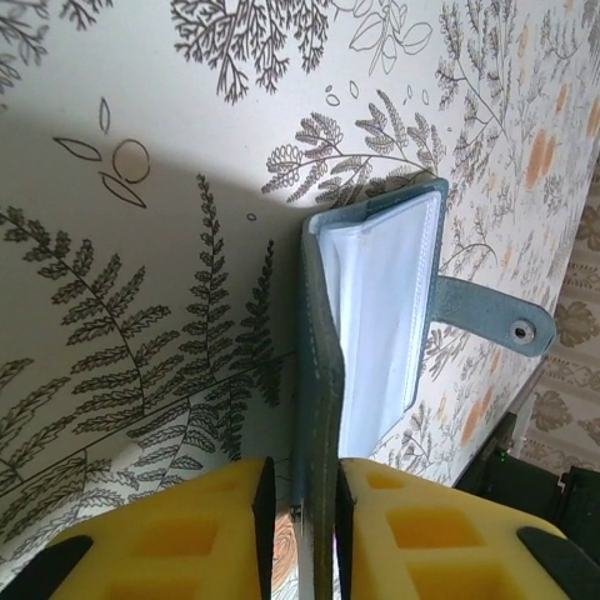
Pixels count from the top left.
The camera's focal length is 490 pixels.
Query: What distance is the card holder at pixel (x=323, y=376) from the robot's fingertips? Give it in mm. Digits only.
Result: 28
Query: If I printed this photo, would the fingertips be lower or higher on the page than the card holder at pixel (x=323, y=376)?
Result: lower
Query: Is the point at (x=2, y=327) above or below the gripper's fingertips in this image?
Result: above
